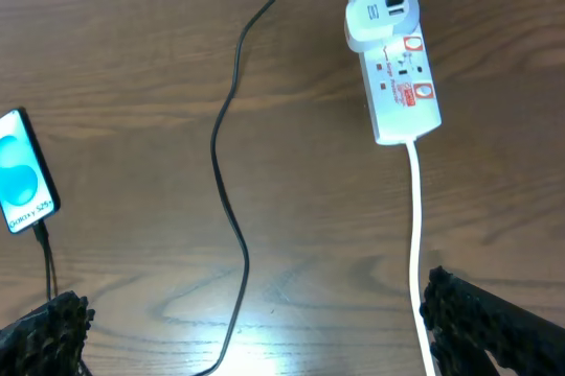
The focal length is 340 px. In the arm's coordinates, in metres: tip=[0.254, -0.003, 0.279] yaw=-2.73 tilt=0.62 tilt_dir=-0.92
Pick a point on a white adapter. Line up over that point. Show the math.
White adapter: pixel (383, 29)
Spot straight below the gripper: (285, 262)
Gap right in the picture ≈ 0.102 m
Gap up in the picture ≈ 0.229 m
Picture right, in the arm's axes = (cos(yaw), sin(yaw)) = (cos(-2.73), sin(-2.73)) = (-0.916, -0.400)
Picture up, in the arm's axes = (-sin(yaw), cos(yaw)) = (0.400, -0.916)
Move = gap right × picture right + gap up × picture up = 0.102 × (-0.916, -0.400) + 0.229 × (0.400, -0.916) = (-0.002, -0.251) m
New position = tip + move = (0.254, -0.003) + (-0.002, -0.251) = (0.252, -0.254) m
Distance to move = √((-0.002)² + (-0.251)²) = 0.251 m
Lined up before moving (within 0.02 m)? 0.251 ≥ 0.02, so no
